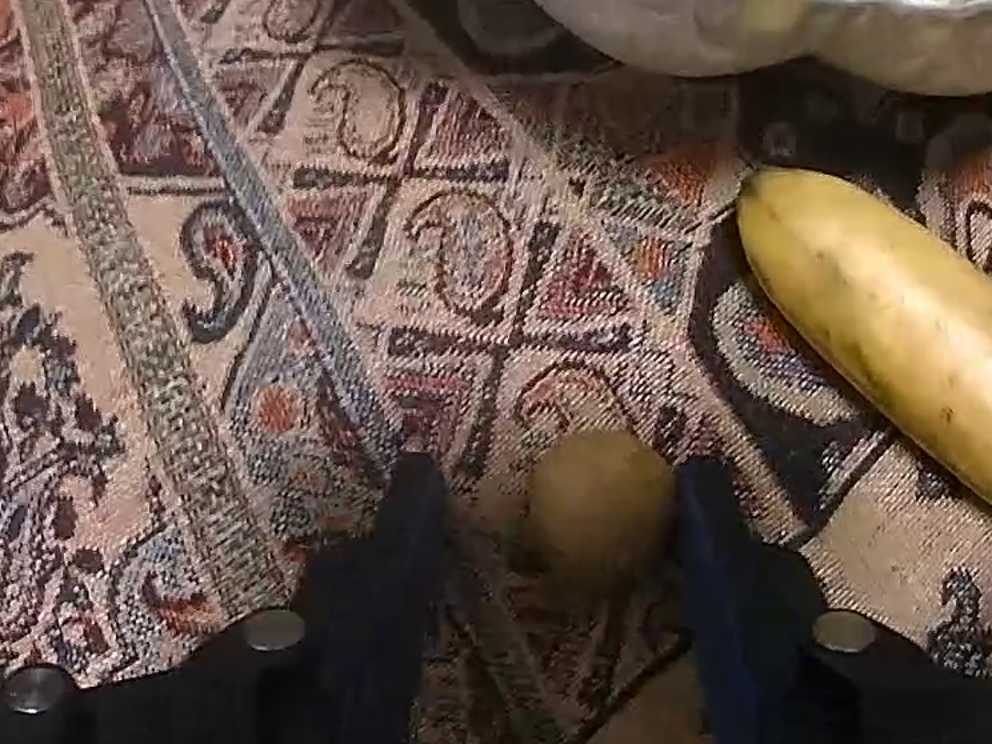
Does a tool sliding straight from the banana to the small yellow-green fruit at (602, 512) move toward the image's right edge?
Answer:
No
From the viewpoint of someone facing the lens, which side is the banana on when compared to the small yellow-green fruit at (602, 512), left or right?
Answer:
Left
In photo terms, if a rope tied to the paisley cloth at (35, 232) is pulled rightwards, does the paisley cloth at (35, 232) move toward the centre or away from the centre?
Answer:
Toward the centre
